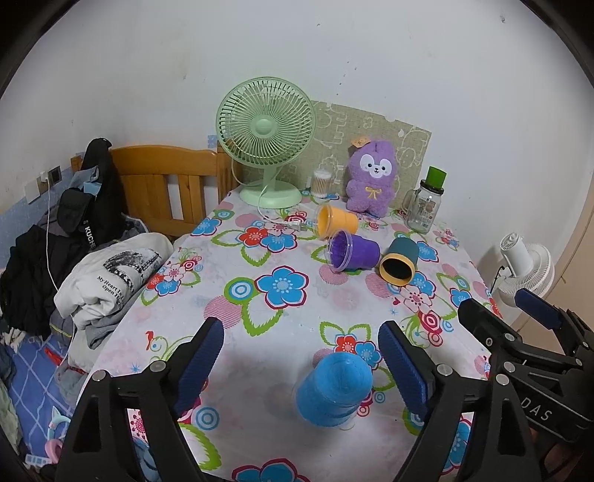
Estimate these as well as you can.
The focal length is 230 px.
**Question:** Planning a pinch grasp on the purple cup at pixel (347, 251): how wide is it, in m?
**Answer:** I'd put it at 0.063 meters.

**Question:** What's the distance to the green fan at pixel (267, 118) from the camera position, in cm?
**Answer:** 40.0 centimeters.

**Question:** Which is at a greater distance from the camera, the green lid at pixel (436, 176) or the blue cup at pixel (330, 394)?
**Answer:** The green lid is more distant.

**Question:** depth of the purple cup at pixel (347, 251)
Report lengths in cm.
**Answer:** 36.2 centimeters from the camera.

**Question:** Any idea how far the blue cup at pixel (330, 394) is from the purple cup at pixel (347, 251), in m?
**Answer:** Around 0.240 meters.

